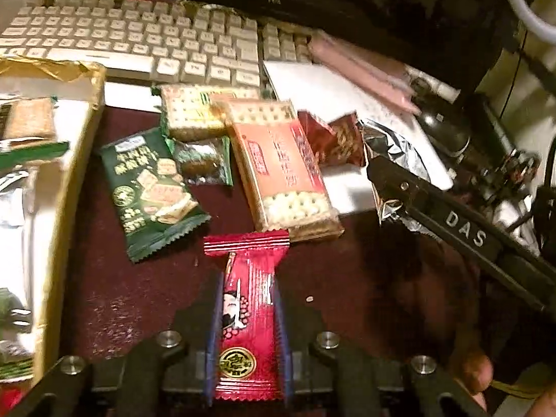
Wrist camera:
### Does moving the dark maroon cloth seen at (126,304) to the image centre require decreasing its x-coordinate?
no

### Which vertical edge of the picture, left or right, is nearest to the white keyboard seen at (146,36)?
left

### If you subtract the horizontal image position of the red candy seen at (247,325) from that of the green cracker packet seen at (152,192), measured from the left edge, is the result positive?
no

